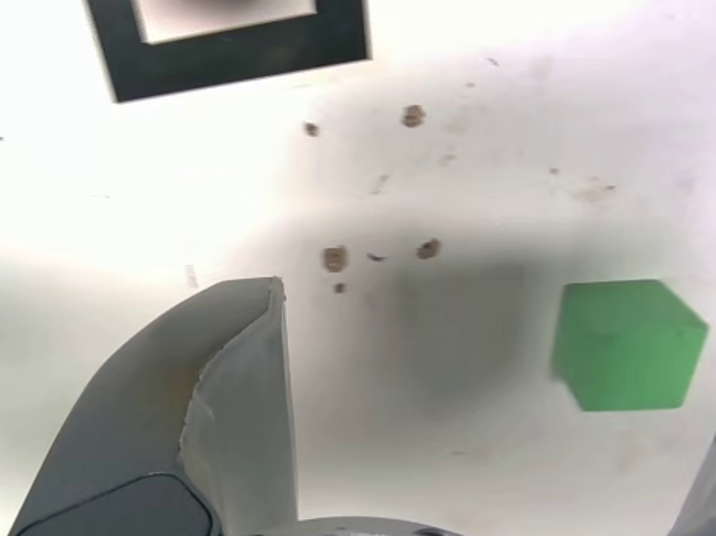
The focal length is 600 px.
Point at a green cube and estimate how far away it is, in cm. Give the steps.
Location: (628, 344)
Endpoints: (555, 344), (703, 344)
Apparent size = 703 - 555 = 148 px
True size ≈ 5.8 cm
Depth = focal length · true size / apparent size = 600 · 5.8 / 148 = 23.5 cm
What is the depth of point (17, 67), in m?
0.221
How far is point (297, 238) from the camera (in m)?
0.252
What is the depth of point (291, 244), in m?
0.254
